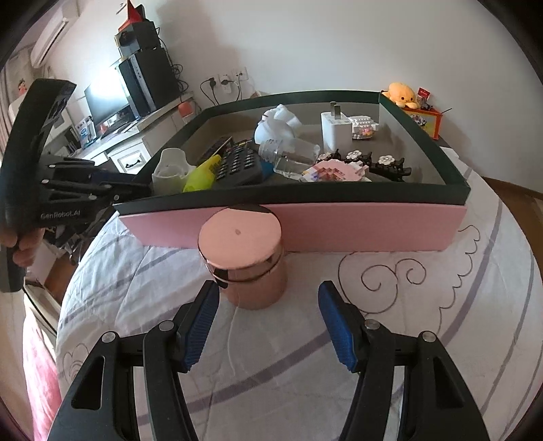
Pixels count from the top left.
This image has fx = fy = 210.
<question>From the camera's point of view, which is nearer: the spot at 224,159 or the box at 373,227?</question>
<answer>The box at 373,227</answer>
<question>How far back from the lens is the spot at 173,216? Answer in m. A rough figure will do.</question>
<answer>0.14 m</answer>
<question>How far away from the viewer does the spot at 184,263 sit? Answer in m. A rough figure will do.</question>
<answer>0.16 m</answer>
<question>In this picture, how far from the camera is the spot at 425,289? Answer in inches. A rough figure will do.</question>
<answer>4 in</answer>
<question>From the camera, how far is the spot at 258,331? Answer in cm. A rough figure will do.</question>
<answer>12 cm</answer>
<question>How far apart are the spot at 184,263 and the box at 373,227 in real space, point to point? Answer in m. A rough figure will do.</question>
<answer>0.14 m</answer>
